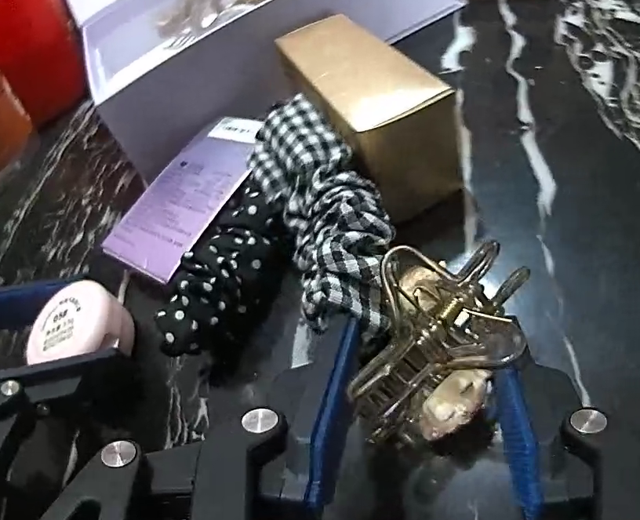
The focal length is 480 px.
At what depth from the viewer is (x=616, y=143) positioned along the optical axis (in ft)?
0.532

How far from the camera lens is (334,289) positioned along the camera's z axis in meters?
0.129

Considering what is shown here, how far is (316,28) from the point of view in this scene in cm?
20.5

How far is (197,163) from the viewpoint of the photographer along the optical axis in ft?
0.714

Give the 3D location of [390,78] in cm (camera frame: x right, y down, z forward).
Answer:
(2.3, -6.2, 15.7)

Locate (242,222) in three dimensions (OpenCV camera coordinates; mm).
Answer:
(-28, -13, 173)

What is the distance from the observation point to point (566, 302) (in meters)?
0.134

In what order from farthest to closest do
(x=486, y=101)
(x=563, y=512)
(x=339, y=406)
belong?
(x=486, y=101)
(x=339, y=406)
(x=563, y=512)

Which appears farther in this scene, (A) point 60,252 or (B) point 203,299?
(A) point 60,252

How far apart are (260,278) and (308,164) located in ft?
0.140

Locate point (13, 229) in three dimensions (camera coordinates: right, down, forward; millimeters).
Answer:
(-220, -13, 293)

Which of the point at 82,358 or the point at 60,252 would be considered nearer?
the point at 82,358

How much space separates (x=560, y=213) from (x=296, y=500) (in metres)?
0.133

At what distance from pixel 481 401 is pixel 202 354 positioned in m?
0.103

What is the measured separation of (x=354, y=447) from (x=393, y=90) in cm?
11.3

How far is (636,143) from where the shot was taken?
159 mm

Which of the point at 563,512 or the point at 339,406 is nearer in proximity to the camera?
the point at 563,512

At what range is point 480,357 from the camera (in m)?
0.100

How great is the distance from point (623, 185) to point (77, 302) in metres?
0.216

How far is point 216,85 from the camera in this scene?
231mm

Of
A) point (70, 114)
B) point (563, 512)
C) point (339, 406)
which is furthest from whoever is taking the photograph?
point (70, 114)

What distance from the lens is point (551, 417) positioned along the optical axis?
0.079 m

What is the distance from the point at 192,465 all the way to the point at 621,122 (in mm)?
196
